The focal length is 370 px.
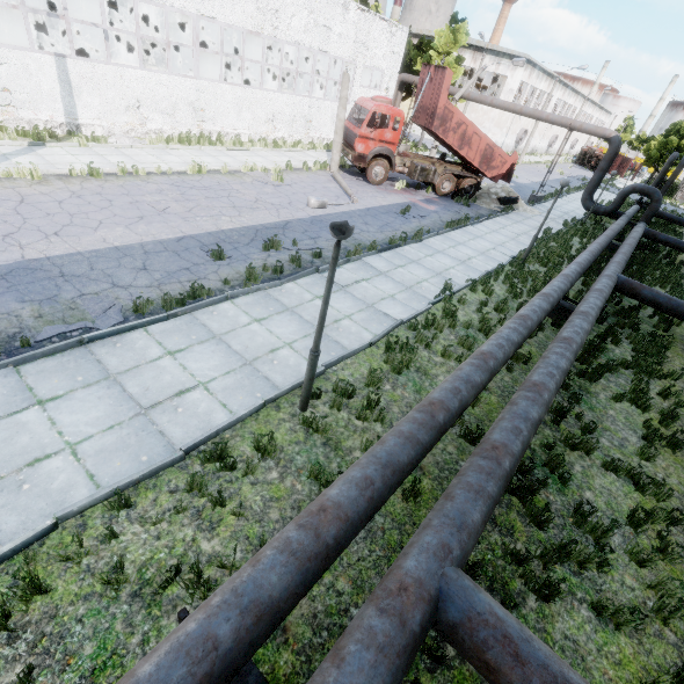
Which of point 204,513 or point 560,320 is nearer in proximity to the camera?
point 204,513

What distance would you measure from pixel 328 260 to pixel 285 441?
7.08 meters

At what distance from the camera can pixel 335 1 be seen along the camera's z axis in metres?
21.9

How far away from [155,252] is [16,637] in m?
8.28

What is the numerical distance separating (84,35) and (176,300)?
2136 centimetres

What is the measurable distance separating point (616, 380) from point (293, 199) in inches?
514

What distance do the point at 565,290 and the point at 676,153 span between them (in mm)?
40132

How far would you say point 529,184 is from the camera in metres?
33.6

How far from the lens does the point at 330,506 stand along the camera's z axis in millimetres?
3866

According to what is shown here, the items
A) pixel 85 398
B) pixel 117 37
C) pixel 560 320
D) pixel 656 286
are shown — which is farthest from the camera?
pixel 117 37

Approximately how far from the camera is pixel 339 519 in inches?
149

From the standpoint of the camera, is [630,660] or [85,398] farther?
[85,398]

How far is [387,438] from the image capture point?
189 inches

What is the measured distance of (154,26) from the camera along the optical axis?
24769 millimetres

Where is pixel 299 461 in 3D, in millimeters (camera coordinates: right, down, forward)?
(-643, 1846, 5702)

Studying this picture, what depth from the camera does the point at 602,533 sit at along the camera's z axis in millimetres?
5496

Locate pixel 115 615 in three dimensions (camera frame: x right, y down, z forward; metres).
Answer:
(-2.32, 2.80, 3.84)

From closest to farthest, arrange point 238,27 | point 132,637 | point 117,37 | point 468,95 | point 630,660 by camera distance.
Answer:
point 132,637
point 630,660
point 238,27
point 468,95
point 117,37

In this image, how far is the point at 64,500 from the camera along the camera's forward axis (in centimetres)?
461

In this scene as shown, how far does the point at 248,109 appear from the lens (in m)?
21.4

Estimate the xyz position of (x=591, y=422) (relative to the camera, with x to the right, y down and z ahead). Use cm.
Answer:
(546, 176, 794)

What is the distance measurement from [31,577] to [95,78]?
19281 millimetres
